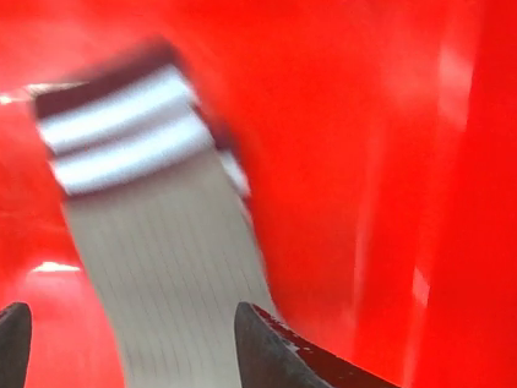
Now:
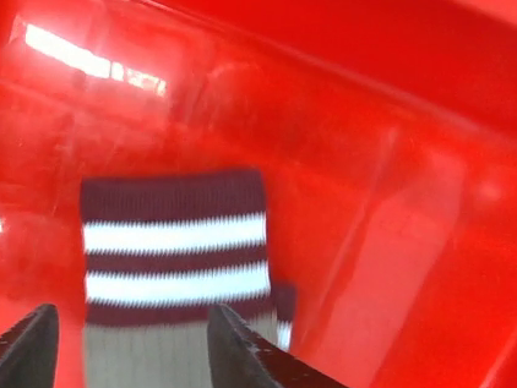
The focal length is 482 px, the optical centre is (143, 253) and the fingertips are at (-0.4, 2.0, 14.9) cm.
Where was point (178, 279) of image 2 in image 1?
[131, 147]
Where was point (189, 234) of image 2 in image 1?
[128, 107]
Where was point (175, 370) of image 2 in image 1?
[157, 239]
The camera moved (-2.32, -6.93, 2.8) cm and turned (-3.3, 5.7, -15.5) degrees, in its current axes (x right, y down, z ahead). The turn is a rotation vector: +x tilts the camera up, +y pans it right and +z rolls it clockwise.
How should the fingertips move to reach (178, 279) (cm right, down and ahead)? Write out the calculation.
Match in image 1: (131, 147)
Lens distortion: small
Corrected for the turn = (131, 147) rotated by (3.3, -5.7, 15.5) degrees = (116, 111)
Parallax in y = 111 - 279 = -168 px
Pixels from centre = 111 - 253 = -142 px
Depth = (focal length * move down - pixels from centre * move ahead) / parallax = (482 * (-6.93) - (-142) * 2.8) / (-168) = (-3340.26 - (-397.6)) / (-168) = -2942.66 / (-168) = 17.5 cm
Right of the camera = (x - centre x) * depth / focal length = (178 - 143) * 17.5 / 482 = 1.3 cm
Down from the camera = (y - centre y) * depth / focal length = (279 - 253) * 17.5 / 482 = 0.9 cm
Offset = (right, down, depth) - fingertips = (1.3, 0.9, 17.5) - (-0.4, 2.0, 14.9) = (1.7, -1.1, 2.6) cm
If I closed now, would that point be between the fingertips? no
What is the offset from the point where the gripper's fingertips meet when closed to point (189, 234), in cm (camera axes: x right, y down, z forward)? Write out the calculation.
Match in image 1: (128, 107)
Lens distortion: small
Corrected for the turn = (128, 107) rotated by (3.3, -5.7, 15.5) degrees = (124, 71)
Parallax in y = 71 - 234 = -163 px
Pixels from centre = 71 - 253 = -182 px
Depth = (focal length * move down - pixels from centre * move ahead) / parallax = (482 * (-6.93) - (-182) * 2.8) / (-163) = (-3340.26 - (-509.6)) / (-163) = -2830.66 / (-163) = 17.4 cm
Right of the camera = (x - centre x) * depth / focal length = (189 - 143) * 17.4 / 482 = 1.7 cm
Down from the camera = (y - centre y) * depth / focal length = (234 - 253) * 17.4 / 482 = -0.7 cm
Offset = (right, down, depth) - fingertips = (1.7, -0.7, 17.4) - (-0.4, 2.0, 14.9) = (2.1, -2.7, 2.5) cm
If I closed now, would that point be between the fingertips? no
